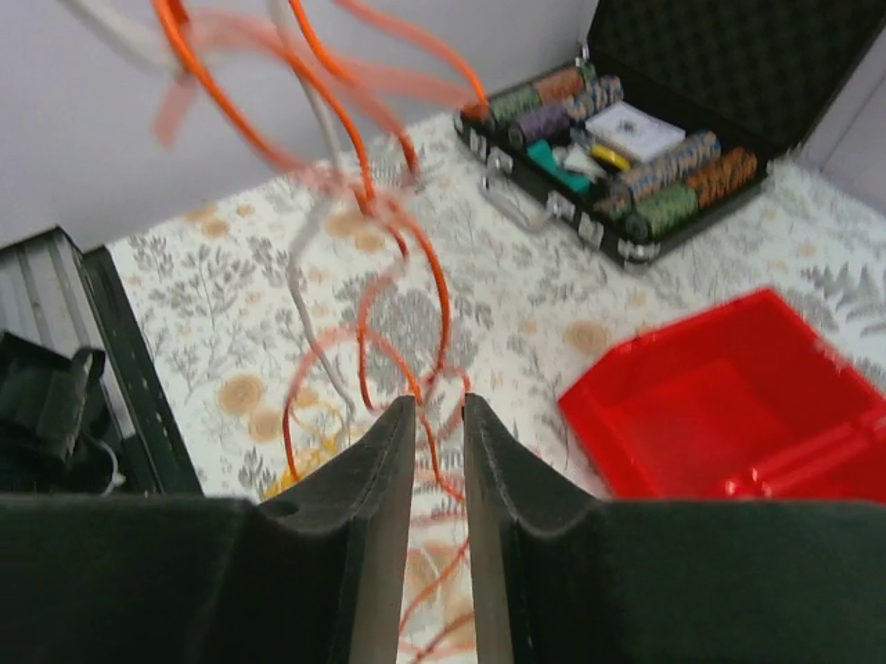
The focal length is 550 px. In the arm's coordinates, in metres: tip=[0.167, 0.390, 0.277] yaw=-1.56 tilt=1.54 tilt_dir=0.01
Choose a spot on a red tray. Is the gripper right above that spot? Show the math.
Red tray: pixel (724, 404)
Going straight down, the gripper lands at: (457, 615)
Error right in the picture ≈ 0.219 m
Error up in the picture ≈ 0.153 m
Picture right, in the arm's axes = (cos(yaw), sin(yaw)) = (cos(-1.56), sin(-1.56)) = (0.011, -1.000)
Picture up, in the arm's axes = (-sin(yaw), cos(yaw)) = (1.000, 0.011)
Move = error right × picture right + error up × picture up = 0.219 × (0.011, -1.000) + 0.153 × (1.000, 0.011) = (0.155, -0.217) m
Goal = tip + move = (0.167, 0.390) + (0.155, -0.217) = (0.322, 0.173) m
Distance to move = √(0.155² + (-0.217)²) = 0.267 m
Lined up (within 0.02 m)? 0.267 ≥ 0.02, so no
